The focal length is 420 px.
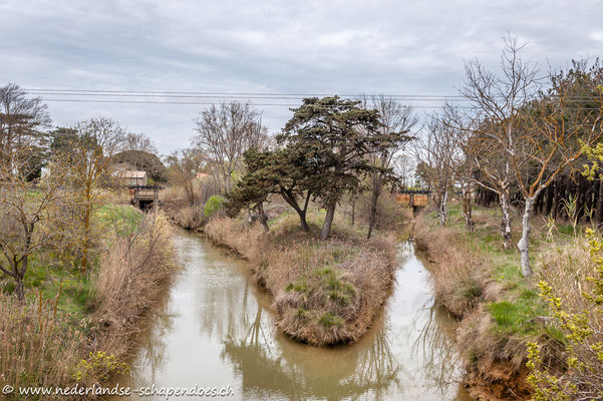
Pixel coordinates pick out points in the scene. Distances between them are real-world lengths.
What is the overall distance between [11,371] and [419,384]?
23.6ft

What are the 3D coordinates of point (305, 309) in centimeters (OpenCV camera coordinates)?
(10, 278, 1080)

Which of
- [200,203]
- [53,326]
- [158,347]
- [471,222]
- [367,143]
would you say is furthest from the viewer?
[200,203]

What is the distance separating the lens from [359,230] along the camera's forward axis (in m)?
21.0

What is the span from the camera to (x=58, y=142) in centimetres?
3497

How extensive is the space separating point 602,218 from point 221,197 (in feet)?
70.3

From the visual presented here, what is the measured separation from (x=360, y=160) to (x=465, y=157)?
851 centimetres

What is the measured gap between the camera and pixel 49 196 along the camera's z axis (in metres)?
7.83

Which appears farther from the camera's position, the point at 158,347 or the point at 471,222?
the point at 471,222

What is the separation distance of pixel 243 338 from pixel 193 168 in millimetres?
30595

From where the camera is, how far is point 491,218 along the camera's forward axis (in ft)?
76.6

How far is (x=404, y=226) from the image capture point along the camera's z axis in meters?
34.2

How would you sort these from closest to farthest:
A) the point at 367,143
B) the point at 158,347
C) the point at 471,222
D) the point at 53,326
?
the point at 53,326 < the point at 158,347 < the point at 367,143 < the point at 471,222

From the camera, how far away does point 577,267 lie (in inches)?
306

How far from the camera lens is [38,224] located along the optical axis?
10125mm

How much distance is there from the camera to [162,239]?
50.3ft

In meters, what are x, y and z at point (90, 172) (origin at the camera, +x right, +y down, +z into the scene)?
(-5.55, -0.73, 11.13)

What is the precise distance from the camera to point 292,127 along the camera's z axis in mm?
16594

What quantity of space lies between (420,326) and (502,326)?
409cm

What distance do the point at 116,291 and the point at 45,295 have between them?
4.73ft

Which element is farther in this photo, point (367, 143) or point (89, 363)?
point (367, 143)

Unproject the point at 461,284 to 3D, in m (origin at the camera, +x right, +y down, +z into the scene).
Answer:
(4.47, 2.35, 11.84)
